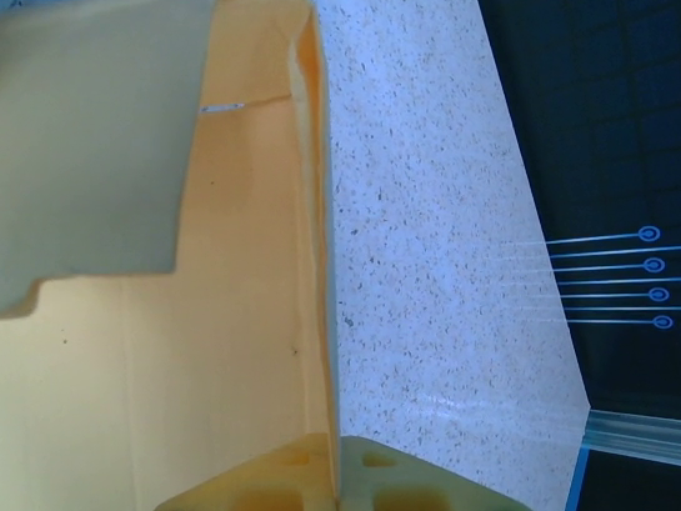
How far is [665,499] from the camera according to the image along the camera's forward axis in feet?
1.779

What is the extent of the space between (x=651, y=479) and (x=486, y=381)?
359 mm

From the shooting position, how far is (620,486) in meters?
0.572

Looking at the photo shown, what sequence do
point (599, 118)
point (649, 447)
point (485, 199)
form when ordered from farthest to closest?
1. point (649, 447)
2. point (599, 118)
3. point (485, 199)

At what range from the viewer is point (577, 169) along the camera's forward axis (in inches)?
18.12

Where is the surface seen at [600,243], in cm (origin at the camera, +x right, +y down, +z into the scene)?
(26.0, -1.2, 49.2)

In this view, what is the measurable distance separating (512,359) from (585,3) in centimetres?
28.7

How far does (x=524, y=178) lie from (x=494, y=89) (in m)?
0.090

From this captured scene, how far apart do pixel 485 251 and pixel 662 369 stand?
0.321 meters

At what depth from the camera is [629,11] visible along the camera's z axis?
37.5cm

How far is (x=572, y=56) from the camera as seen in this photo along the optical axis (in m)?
0.410

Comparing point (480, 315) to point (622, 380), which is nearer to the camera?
point (480, 315)

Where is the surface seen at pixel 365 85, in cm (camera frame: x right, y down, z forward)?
(1.4, -9.3, 27.4)

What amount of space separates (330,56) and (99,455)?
20.6 cm

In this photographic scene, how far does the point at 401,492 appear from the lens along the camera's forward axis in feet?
0.228

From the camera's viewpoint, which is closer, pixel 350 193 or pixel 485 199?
pixel 350 193

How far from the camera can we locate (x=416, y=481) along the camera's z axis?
0.231 ft

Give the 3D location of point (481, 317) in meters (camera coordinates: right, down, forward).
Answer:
(0.107, 0.048, 0.372)

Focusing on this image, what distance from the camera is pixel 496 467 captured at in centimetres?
38.0

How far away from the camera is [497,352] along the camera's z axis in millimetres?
391

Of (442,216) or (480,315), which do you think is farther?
(480,315)

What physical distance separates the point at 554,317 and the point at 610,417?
8.10 inches

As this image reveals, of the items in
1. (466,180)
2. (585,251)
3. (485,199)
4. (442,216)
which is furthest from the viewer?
(585,251)
